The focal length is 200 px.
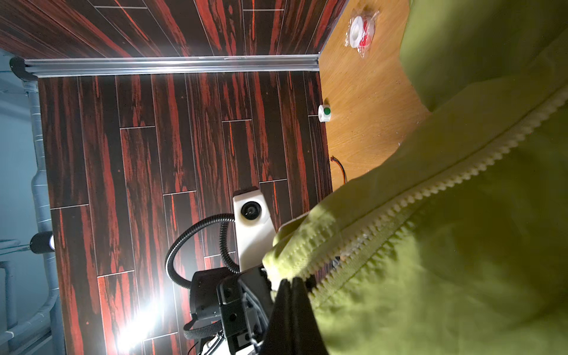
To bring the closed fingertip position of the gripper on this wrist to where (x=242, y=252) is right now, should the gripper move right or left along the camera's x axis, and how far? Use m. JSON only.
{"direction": "left", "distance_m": 0.049}

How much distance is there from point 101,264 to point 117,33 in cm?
67.7

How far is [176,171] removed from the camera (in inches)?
28.02

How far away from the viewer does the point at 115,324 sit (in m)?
0.672

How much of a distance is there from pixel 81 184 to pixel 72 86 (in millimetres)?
304

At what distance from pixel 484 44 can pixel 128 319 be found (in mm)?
1060

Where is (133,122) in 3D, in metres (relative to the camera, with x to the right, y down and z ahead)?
(-0.544, -0.175, 0.690)

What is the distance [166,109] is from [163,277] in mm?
557

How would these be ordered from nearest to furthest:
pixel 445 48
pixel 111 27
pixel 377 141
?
pixel 445 48 → pixel 377 141 → pixel 111 27

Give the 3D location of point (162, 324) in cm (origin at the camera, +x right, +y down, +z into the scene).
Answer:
(-45.1, 49.1, 69.9)

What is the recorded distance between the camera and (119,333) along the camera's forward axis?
0.675m

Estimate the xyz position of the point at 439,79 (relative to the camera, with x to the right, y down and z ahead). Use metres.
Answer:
(0.177, -0.108, 0.236)

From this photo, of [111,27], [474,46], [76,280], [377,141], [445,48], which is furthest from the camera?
[76,280]

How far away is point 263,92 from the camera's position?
2.547 feet

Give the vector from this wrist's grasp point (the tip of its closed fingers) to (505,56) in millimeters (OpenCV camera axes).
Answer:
(200, -154, 89)

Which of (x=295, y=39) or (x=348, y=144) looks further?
(x=295, y=39)

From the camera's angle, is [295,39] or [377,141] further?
[295,39]

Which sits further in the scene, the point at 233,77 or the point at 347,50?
the point at 233,77

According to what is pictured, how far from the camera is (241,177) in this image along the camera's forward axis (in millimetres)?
754

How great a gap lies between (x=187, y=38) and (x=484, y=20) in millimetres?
689

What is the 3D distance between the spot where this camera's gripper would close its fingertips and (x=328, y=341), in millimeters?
60

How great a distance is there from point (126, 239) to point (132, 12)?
63.5 cm

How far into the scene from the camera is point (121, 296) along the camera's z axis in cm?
67.6

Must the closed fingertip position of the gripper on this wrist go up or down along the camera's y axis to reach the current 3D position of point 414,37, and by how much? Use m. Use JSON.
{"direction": "up", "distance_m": 0.212}

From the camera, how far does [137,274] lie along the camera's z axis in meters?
0.685

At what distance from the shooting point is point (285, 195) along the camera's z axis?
0.786 m

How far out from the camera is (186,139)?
720mm
